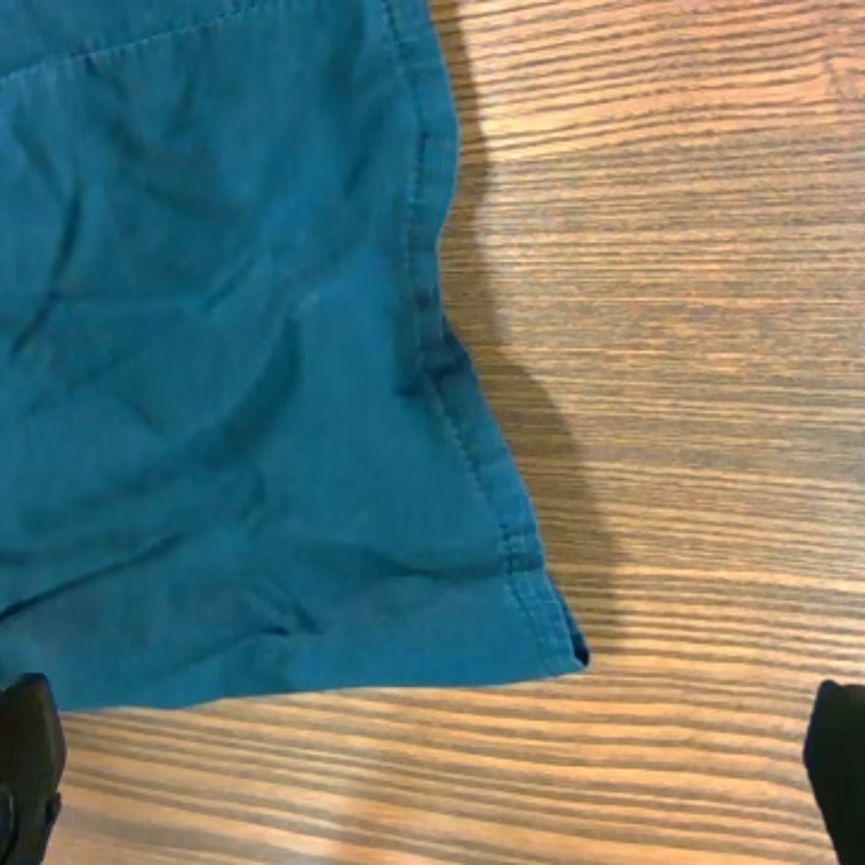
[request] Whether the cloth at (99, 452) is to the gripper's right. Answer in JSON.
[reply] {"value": false}
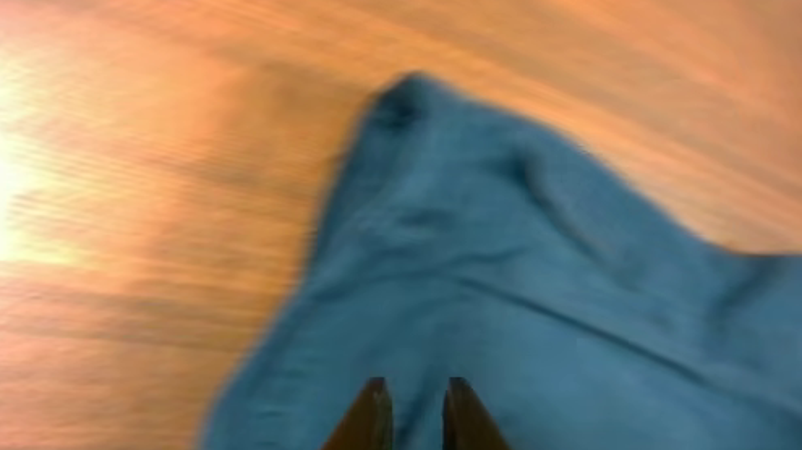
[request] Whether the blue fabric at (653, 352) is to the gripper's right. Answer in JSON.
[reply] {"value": true}
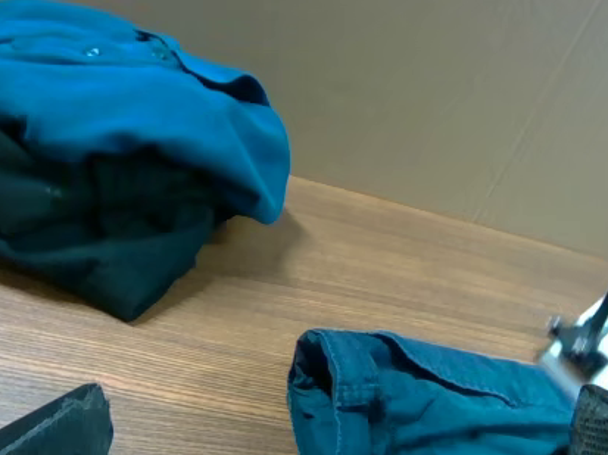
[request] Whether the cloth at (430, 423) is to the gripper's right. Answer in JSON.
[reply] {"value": true}
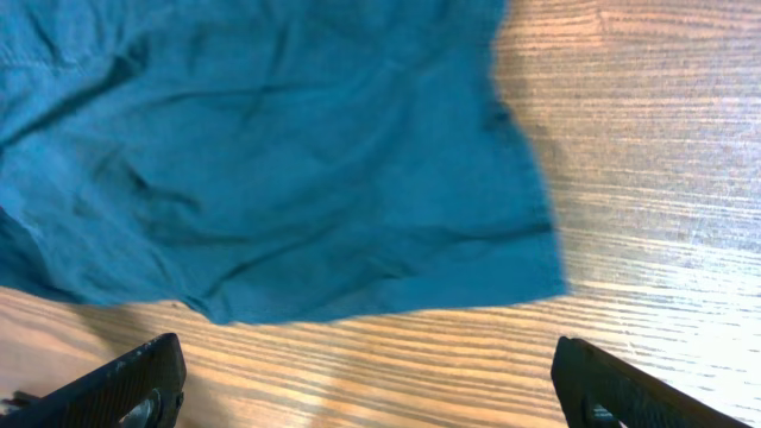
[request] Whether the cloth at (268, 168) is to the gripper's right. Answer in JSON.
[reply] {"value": false}
